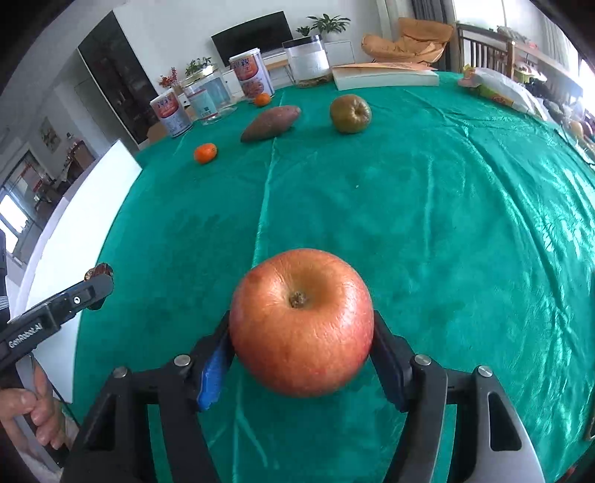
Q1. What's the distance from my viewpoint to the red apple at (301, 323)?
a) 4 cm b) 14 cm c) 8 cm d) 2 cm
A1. c

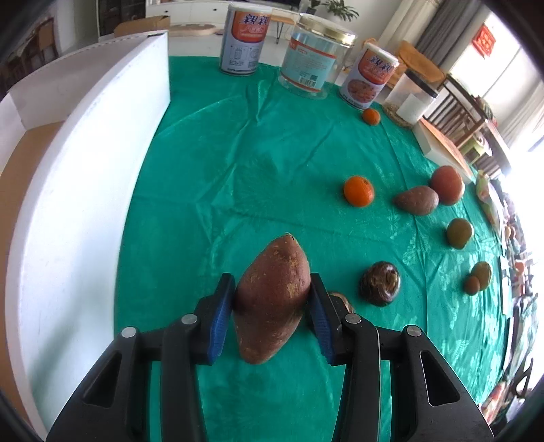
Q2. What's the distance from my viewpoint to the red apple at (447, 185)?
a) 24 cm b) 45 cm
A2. a

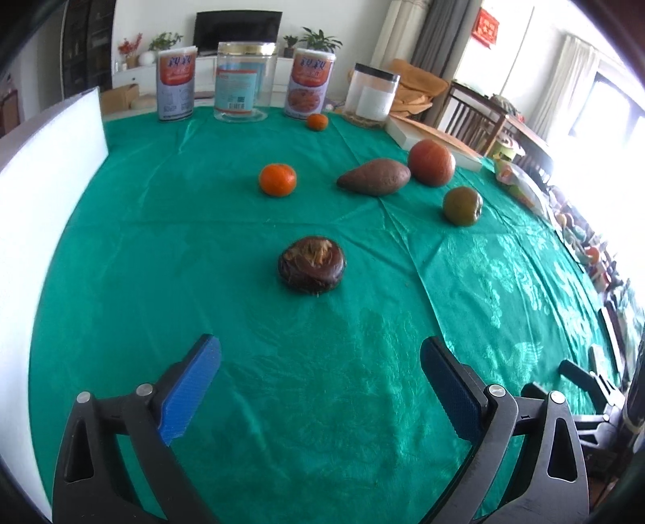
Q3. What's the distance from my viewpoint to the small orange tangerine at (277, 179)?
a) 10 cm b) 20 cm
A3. b

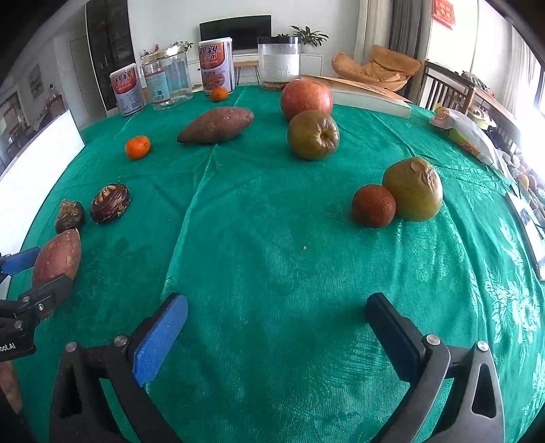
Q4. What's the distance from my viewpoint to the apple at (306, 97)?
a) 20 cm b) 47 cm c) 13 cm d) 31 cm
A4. a

